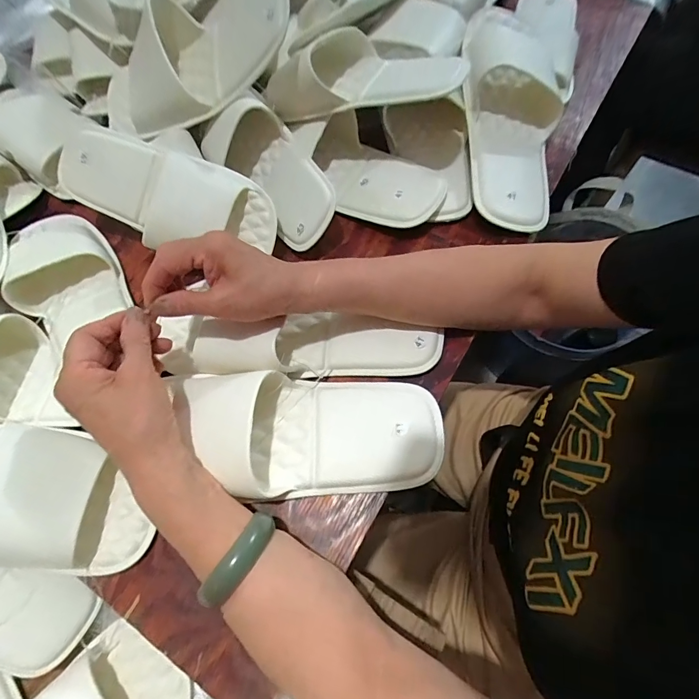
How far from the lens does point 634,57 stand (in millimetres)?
622

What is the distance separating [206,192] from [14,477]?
0.912ft

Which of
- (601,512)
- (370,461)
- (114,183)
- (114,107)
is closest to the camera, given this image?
(601,512)

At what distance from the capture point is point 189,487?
10.61 inches

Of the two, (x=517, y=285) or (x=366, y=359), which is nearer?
(x=517, y=285)

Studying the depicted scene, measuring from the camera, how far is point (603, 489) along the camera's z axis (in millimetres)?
250

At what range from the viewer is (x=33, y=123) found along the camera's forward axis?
494 mm

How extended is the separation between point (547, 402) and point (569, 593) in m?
0.149

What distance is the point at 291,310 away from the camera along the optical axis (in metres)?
0.323

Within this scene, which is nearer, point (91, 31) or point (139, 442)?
point (139, 442)

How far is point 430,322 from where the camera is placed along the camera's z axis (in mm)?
364

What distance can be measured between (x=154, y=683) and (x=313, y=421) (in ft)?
0.767

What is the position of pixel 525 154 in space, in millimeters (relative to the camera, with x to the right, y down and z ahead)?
(203, -225, 465)

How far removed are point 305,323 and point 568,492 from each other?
0.830ft

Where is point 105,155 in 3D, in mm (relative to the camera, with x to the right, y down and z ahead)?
(-250, -199, 413)

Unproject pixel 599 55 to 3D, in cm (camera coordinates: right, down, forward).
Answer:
(36.9, -43.3, 59.5)

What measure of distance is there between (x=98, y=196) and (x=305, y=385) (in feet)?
0.976

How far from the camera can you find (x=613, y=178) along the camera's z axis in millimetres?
827

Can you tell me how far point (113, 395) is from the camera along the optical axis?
0.882 ft

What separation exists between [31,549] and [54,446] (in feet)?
0.229

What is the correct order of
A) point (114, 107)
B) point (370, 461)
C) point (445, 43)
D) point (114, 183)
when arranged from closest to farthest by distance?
point (370, 461), point (114, 183), point (114, 107), point (445, 43)

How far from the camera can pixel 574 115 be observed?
52.2cm

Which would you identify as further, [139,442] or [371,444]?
[371,444]
